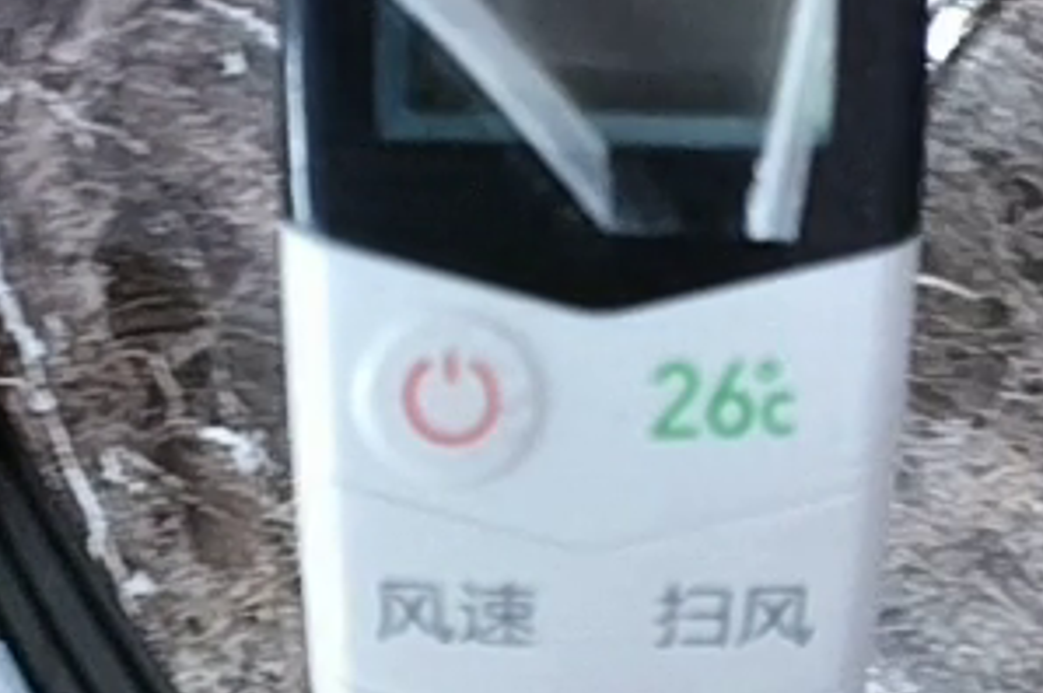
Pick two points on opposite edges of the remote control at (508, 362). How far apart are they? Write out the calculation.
Physical size ≈ 2.7 cm
Opposite edges: (287, 360), (903, 366)
Size in the image = √((903 - 287)² + (366 - 360)²) = 616 px
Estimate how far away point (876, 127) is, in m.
0.047
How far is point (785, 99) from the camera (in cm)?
4.7
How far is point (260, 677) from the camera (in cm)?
33.7
